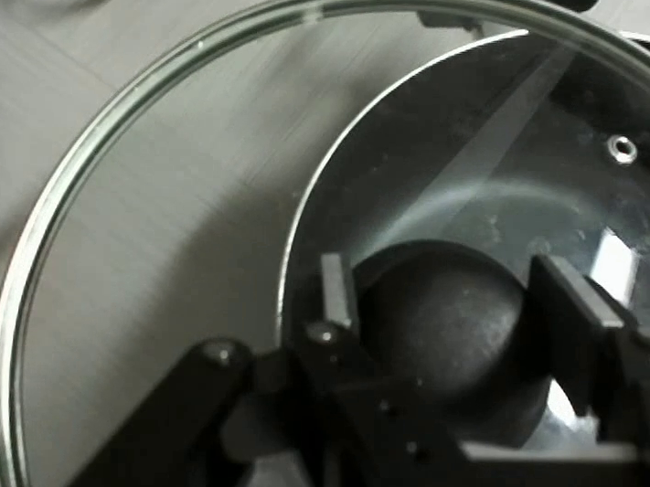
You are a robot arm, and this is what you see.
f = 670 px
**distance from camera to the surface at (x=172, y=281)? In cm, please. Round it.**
34 cm.

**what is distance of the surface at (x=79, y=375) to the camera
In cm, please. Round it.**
33 cm.

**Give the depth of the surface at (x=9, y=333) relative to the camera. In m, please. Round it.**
0.20 m.

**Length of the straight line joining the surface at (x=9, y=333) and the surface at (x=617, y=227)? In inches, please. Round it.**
8 in.

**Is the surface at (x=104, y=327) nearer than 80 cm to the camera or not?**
Yes.

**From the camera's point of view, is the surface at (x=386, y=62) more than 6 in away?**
Yes.

